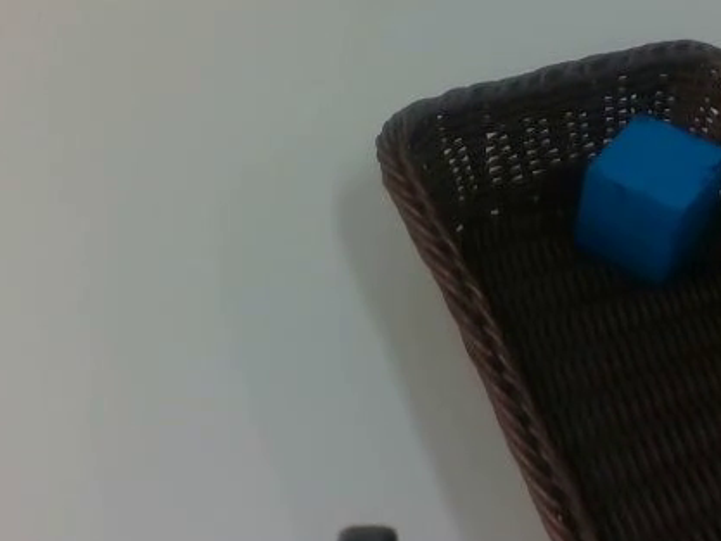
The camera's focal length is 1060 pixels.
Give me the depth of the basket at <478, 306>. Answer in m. around 0.432 m
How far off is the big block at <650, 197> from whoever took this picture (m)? around 0.471 m
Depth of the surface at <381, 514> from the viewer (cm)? around 44.0 cm
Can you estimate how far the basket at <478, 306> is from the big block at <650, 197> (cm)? around 10.2 cm
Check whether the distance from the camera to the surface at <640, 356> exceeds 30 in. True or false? false
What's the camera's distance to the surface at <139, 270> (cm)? around 53.8 cm
